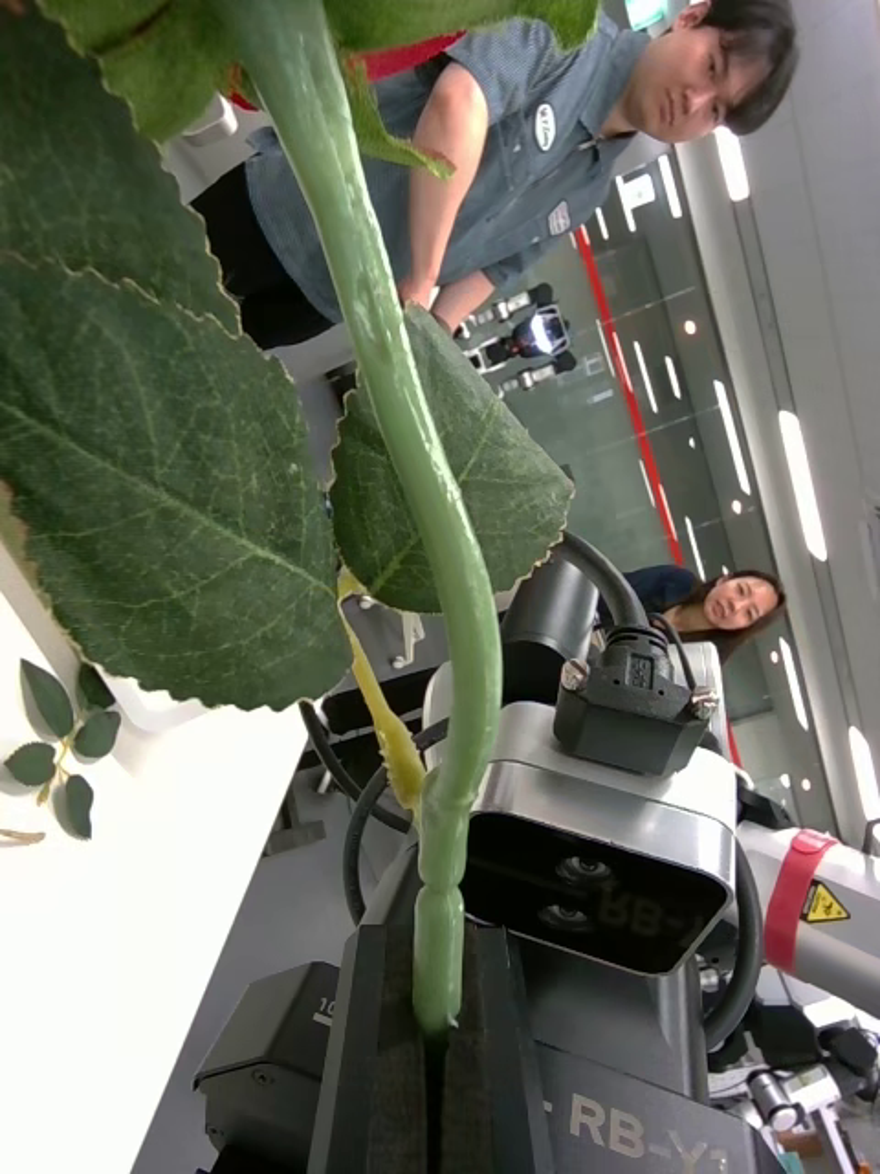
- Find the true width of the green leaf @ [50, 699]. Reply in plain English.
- The green leaf @ [50, 699] is roughly 0.9 in across.
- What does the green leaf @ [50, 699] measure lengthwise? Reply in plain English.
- The real-world length of the green leaf @ [50, 699] comes to approximately 2.2 in.
